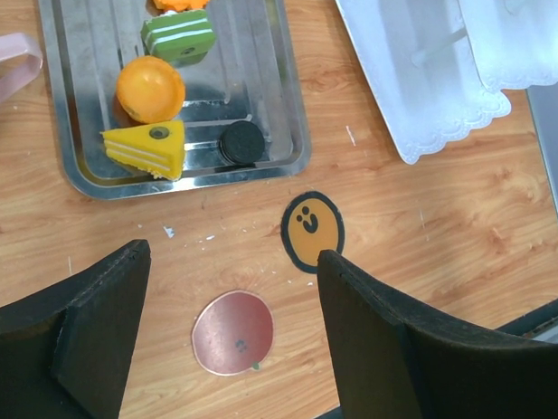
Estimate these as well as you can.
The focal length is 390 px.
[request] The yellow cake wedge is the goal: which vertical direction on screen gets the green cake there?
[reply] Down.
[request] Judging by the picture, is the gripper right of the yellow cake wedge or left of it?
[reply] Right.
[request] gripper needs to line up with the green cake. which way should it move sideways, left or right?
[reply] Left.
